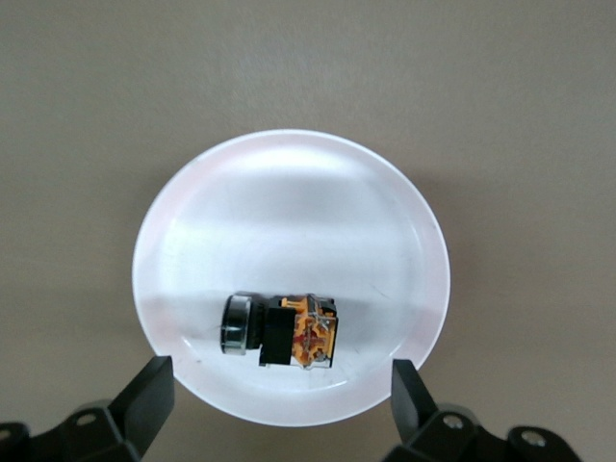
the small white plate span across = 184 millimetres.
sensor-to-small white plate distance = 224 millimetres.
